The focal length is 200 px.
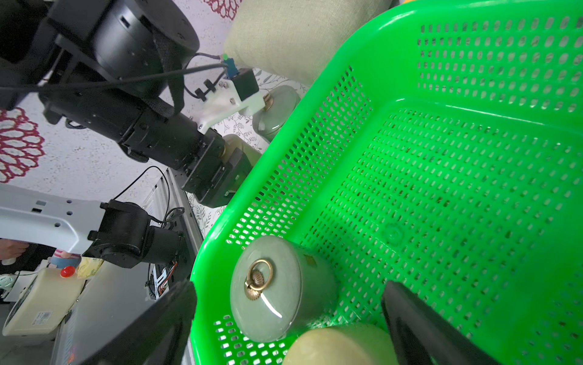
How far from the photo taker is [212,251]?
0.22 metres

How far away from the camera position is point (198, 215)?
1.475 ft

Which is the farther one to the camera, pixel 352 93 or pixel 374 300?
pixel 352 93

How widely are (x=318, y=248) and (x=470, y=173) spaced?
0.18 meters

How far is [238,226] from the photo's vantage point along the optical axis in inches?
9.25

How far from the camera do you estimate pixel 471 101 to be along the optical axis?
0.708ft

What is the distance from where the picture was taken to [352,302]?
216 millimetres

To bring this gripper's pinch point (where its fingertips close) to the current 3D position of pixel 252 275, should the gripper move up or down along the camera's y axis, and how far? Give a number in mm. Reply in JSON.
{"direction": "down", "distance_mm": 27}

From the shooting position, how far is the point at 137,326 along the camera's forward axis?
63 millimetres

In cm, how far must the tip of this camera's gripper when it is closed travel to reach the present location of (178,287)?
4.8

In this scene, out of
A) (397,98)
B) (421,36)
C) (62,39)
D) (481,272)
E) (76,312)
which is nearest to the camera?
(62,39)

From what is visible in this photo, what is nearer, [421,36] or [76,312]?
[421,36]

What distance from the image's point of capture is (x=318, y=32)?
0.978 feet

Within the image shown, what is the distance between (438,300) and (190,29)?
0.30 meters

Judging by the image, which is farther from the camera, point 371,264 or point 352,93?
point 352,93

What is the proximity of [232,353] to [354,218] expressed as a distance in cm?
17.7

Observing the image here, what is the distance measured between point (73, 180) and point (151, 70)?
0.61m

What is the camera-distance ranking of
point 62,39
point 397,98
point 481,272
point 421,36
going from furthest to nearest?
point 397,98, point 421,36, point 481,272, point 62,39

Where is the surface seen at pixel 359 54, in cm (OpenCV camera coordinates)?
(7.9, -13.1, 23.0)

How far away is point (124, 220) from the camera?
33.3 centimetres

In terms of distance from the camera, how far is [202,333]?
0.614 ft

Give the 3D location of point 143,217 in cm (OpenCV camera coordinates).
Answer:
(-25.6, 6.4, 35.9)

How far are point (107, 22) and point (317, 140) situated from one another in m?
0.20

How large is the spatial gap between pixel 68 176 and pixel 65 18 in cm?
59.2

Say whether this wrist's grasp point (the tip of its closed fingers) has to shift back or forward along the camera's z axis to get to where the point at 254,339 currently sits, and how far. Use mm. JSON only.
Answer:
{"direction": "forward", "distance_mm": 69}

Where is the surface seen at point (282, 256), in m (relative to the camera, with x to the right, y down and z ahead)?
(-0.005, 0.062, 0.175)

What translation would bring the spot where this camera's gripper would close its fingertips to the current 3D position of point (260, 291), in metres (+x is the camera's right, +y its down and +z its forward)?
(-0.024, 0.034, 0.070)
